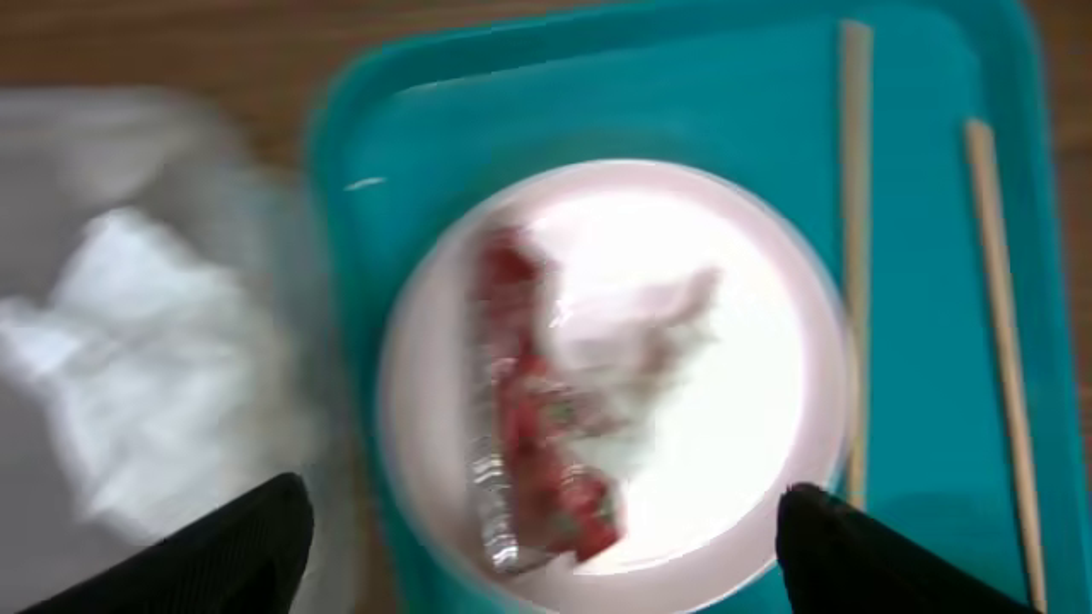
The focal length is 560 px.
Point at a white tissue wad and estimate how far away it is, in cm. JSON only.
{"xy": [149, 357], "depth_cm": 19.4}
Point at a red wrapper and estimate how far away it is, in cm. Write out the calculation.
Position in the image: (543, 415)
Endpoints: (514, 228), (579, 560)
Size in pixels = √((579 − 514)² + (560 − 228)²) = 338 px
True size ≈ 13.5 cm
Distance = focal length × true size ÷ size in pixels = 560 × 13.5 ÷ 338 = 22.4 cm
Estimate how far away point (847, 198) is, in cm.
24.4
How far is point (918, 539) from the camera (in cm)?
26.3
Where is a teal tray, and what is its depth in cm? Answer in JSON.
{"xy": [691, 84], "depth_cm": 23.4}
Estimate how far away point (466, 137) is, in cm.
22.8
